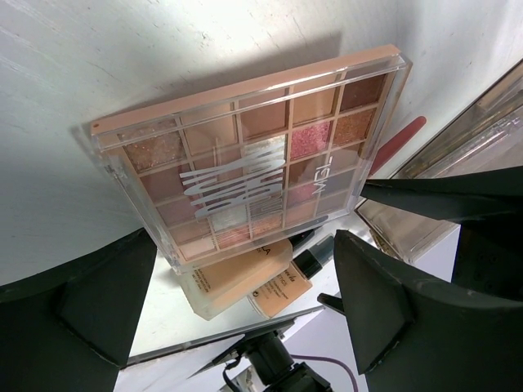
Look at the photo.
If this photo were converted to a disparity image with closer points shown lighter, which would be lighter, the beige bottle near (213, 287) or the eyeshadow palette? The eyeshadow palette
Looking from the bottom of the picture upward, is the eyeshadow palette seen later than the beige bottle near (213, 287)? Yes
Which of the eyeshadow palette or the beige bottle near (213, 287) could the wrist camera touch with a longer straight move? The beige bottle
